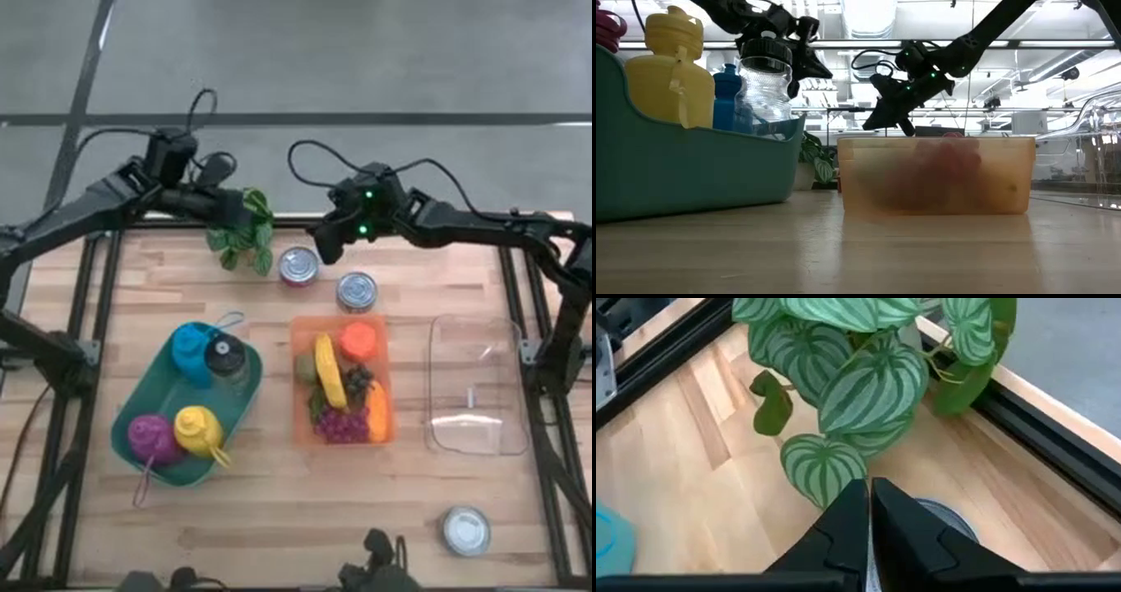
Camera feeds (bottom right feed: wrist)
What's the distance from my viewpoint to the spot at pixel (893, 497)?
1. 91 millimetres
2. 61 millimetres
1
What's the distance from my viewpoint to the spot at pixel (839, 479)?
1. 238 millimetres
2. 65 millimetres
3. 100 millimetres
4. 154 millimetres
1
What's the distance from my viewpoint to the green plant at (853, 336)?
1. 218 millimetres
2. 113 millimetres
1
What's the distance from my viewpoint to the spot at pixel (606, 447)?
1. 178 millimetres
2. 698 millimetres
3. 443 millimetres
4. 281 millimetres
3
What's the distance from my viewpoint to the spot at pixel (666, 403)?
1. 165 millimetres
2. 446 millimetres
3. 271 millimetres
2
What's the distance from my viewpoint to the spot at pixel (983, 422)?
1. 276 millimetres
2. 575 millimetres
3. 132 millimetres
1
